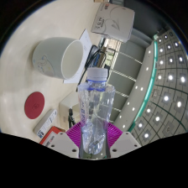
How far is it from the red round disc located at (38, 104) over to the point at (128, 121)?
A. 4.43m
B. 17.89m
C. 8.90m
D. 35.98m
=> A
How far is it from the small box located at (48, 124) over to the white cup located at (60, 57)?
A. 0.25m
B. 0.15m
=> A
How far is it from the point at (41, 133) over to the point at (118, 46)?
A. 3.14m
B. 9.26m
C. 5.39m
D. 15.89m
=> C
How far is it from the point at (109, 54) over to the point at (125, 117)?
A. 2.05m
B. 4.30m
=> B
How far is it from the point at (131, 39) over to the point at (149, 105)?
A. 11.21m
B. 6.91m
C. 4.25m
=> C
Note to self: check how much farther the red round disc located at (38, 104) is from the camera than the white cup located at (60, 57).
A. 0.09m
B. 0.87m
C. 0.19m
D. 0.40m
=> A
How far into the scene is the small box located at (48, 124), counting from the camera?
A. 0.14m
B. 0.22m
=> B
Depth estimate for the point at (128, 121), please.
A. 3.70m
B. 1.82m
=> A
